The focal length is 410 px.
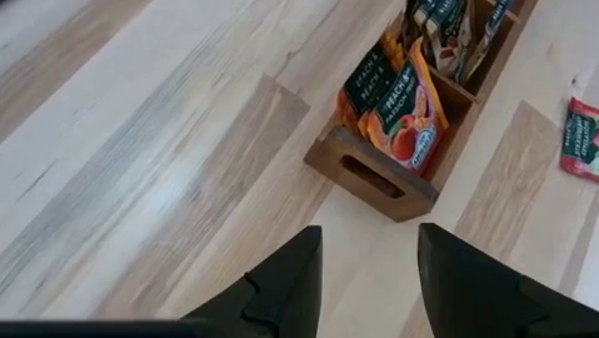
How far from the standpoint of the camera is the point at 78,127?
25.8 centimetres

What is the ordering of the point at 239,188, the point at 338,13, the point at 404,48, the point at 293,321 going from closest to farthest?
the point at 293,321 < the point at 404,48 < the point at 239,188 < the point at 338,13

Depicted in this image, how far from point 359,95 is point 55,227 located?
18.8 centimetres

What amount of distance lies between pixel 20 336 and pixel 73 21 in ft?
0.945

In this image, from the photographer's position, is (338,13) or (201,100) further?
(338,13)

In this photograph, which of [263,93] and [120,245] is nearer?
[120,245]

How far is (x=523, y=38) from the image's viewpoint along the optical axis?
329 mm

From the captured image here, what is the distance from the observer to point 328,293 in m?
0.254

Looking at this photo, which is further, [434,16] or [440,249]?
[434,16]

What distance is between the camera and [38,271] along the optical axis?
236mm

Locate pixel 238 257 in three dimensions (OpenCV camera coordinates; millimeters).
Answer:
(-37, 54, 252)

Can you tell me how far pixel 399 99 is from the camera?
0.219m

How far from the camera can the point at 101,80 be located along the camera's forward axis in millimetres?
268

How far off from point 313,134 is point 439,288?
202mm

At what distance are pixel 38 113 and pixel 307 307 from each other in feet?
0.804

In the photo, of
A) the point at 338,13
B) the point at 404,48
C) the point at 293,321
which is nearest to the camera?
the point at 293,321

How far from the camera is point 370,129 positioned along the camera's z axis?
0.206m

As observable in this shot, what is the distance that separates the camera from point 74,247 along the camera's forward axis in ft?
0.792

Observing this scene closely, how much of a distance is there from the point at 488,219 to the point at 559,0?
22.3 cm

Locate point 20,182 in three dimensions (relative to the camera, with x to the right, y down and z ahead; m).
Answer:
(-0.159, 0.008, 0.246)

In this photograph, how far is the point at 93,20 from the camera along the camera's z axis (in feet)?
0.908

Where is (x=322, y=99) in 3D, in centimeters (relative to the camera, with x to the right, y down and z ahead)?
(1.6, -4.9, 28.7)

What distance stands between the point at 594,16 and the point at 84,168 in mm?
434
